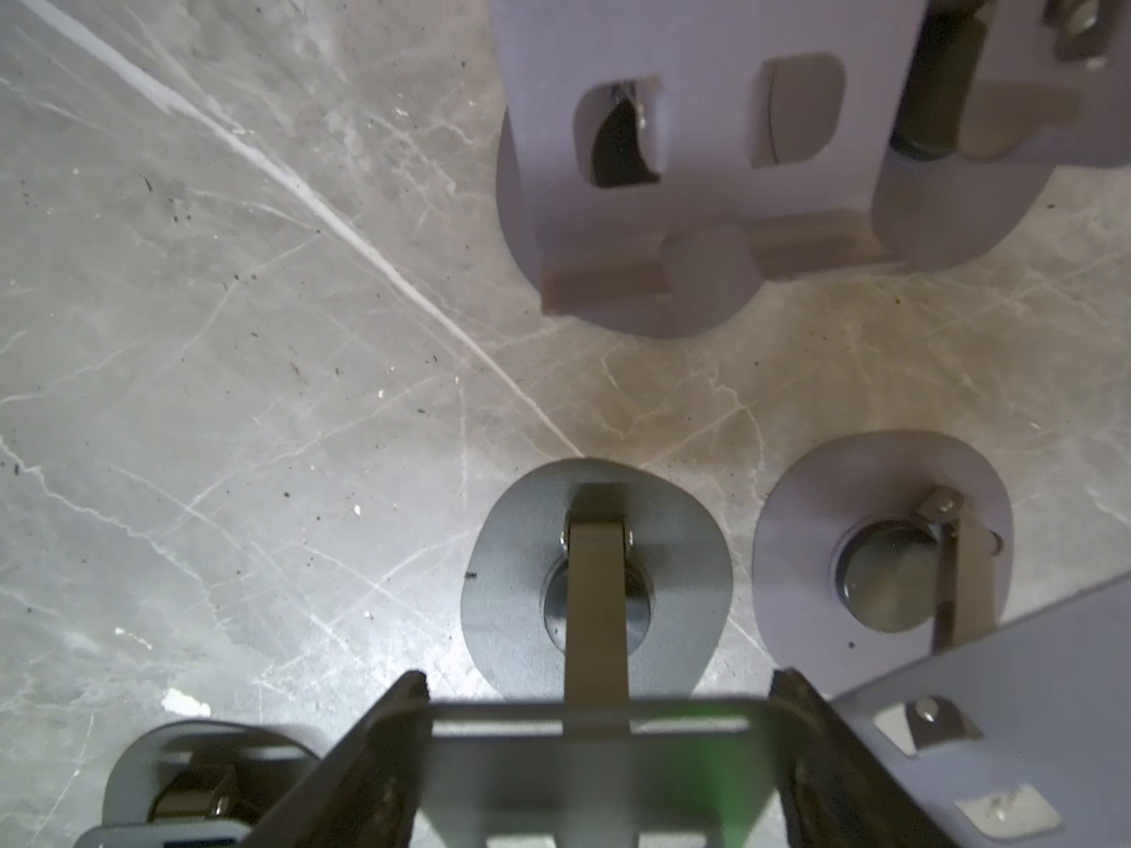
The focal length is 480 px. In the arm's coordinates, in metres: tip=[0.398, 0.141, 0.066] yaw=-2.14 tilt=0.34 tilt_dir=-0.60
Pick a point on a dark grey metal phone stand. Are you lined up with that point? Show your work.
Dark grey metal phone stand: pixel (523, 588)
Spot straight below the gripper: (592, 575)
Error right in the picture ≈ -0.023 m
Error up in the picture ≈ -0.004 m
Picture right, in the arm's axes = (cos(yaw), sin(yaw)) = (cos(-2.14), sin(-2.14)) = (-0.539, -0.842)
Picture up, in the arm's axes = (-sin(yaw), cos(yaw)) = (0.842, -0.539)
Move = error right * picture right + error up * picture up = -0.023 * (-0.539, -0.842) + (-0.004) * (0.842, -0.539) = (0.009, 0.022) m
Goal = tip + move = (0.398, 0.141) + (0.009, 0.022) = (0.407, 0.163) m
Distance to move = sqrt(0.009^2 + 0.022^2) = 0.024 m
Lined up (within 0.02 m)? 0.024 >= 0.02, so no
